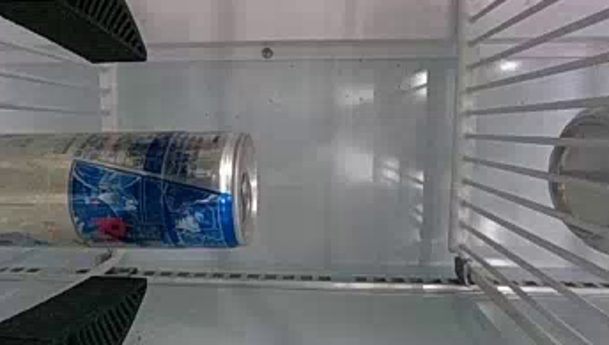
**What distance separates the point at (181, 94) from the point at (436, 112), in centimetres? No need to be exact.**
About 21 centimetres.

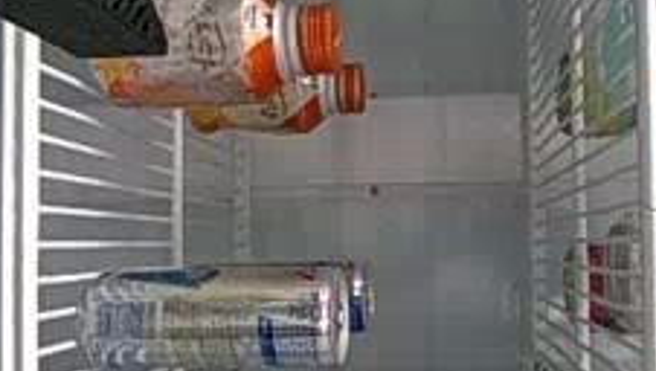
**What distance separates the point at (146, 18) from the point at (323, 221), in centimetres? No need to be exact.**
About 44 centimetres.

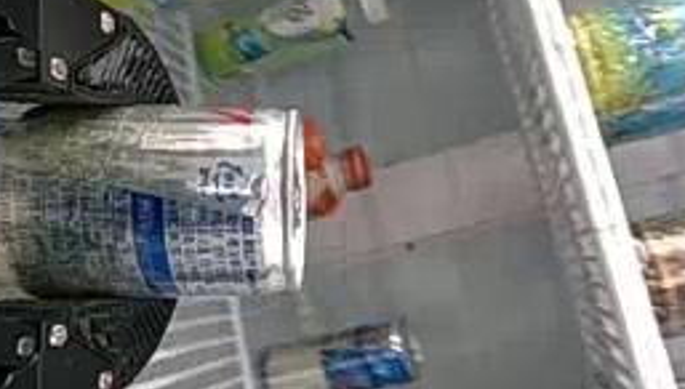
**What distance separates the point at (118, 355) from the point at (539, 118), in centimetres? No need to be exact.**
About 38 centimetres.

